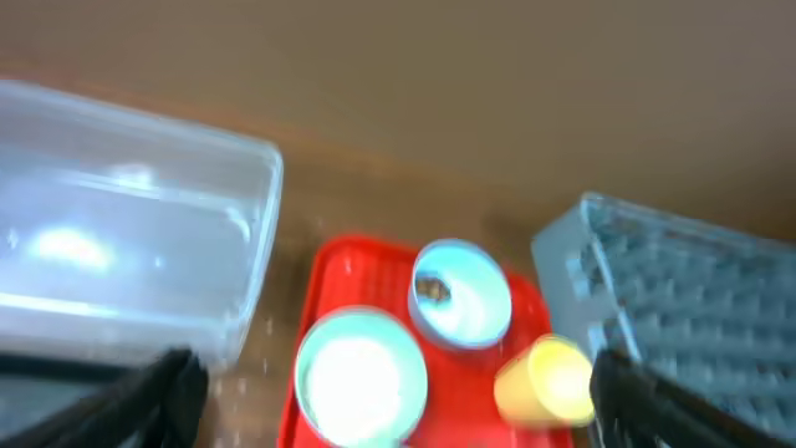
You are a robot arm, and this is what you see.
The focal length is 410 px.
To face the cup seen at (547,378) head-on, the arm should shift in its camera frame down.
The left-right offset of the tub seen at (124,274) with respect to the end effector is twenty-five centimetres to the left.
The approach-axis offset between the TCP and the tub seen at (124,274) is twenty-four centimetres.
